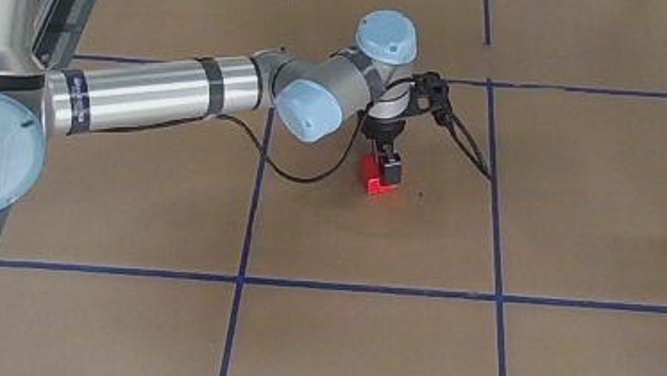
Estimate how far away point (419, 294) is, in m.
1.008
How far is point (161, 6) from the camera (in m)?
1.351
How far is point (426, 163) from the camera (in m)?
1.145
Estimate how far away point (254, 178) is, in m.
1.122
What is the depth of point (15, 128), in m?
0.567
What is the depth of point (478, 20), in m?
1.331
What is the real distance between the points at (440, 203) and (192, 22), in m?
0.616
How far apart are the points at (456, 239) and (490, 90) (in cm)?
30.7
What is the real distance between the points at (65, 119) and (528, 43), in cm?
86.9
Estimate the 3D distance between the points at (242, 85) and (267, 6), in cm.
51.8
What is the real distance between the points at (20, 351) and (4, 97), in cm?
58.0
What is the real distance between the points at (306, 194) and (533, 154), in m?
0.399
